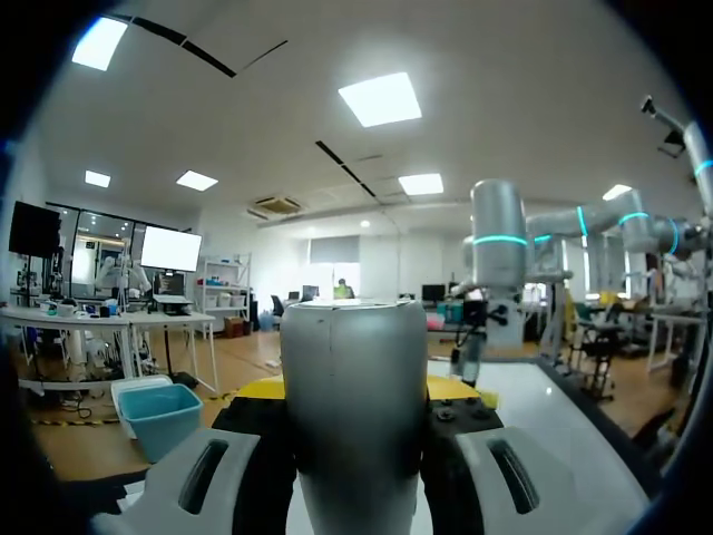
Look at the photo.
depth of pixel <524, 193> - 304.0 cm
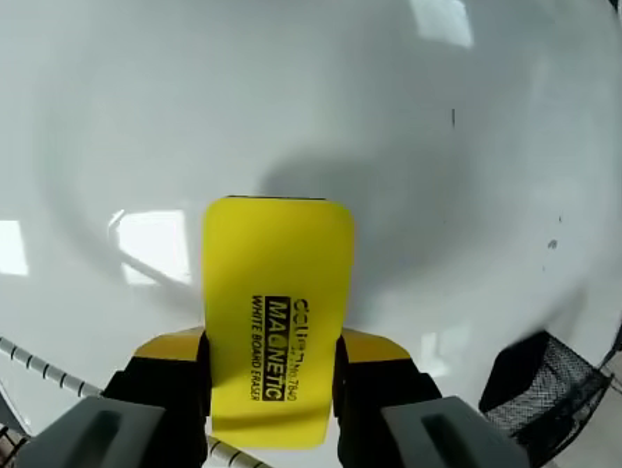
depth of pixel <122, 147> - 13.2 cm
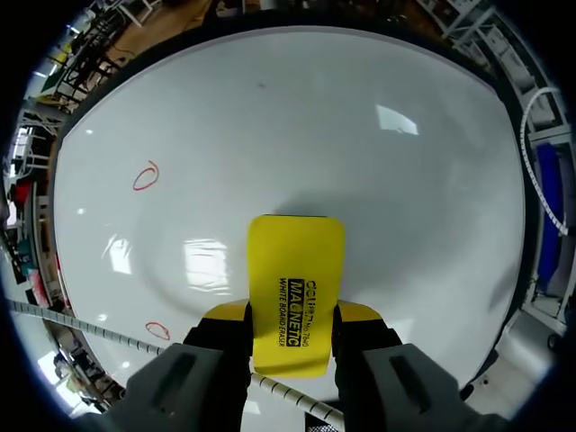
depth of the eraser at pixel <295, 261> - 8.5 cm
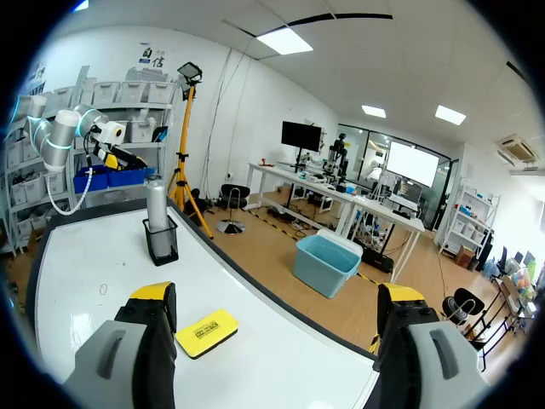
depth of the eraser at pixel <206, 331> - 22.4 cm
